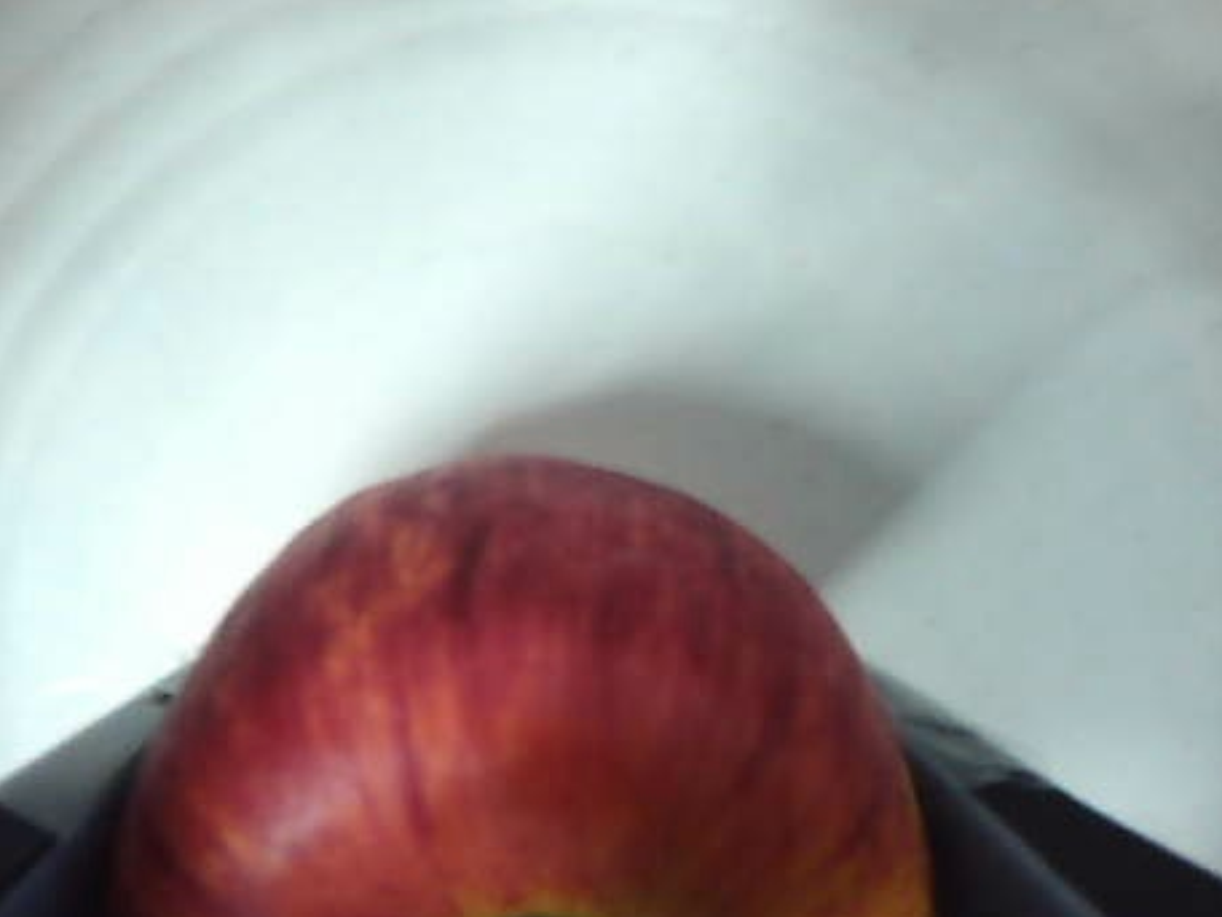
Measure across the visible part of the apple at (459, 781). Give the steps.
True size: about 5.8 cm
Endpoints: (135, 781), (907, 781)
Size in the image = 907 - 135 = 772 px
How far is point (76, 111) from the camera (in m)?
0.132
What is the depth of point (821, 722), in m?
0.085
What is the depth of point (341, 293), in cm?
14.2
